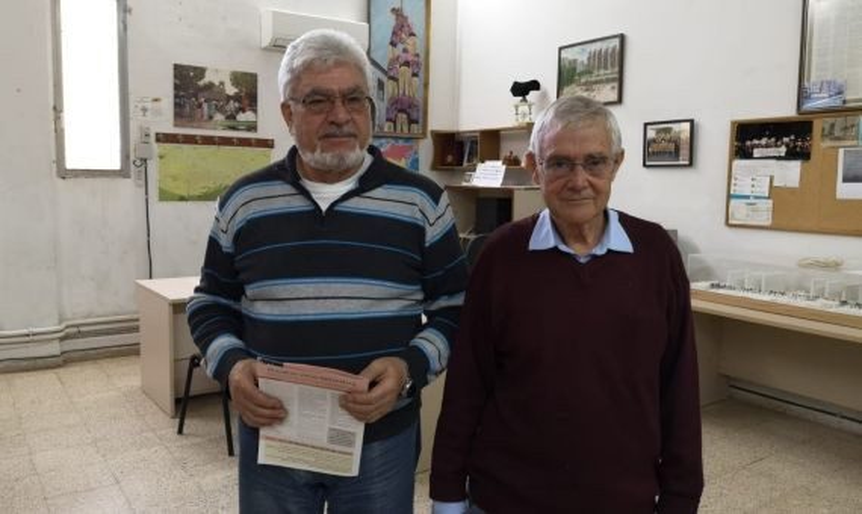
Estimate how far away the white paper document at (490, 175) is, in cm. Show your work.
Edge pixels: (472, 174), (504, 174)
Real span: about 27.9 cm
Span in the image = 504 - 472 = 32 px
Focal length: about 670 px
Distance = focal length * real span / span in the image = 670 * 27.9 / 32 = 584.2 cm
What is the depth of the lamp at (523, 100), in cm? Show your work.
Edge pixels: (525, 80), (525, 124)
Real span: about 36.6 cm
Span in the image = 124 - 80 = 44 px
Distance = focal length * real span / span in the image = 670 * 36.6 / 44 = 557.3 cm
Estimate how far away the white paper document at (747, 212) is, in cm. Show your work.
Edge pixels: (727, 212), (772, 213)
Real span: about 27.3 cm
Span in the image = sqrt((772 - 727)^2 + (213 - 212)^2) = 45 px
Distance = focal length * real span / span in the image = 670 * 27.3 / 45 = 406.5 cm
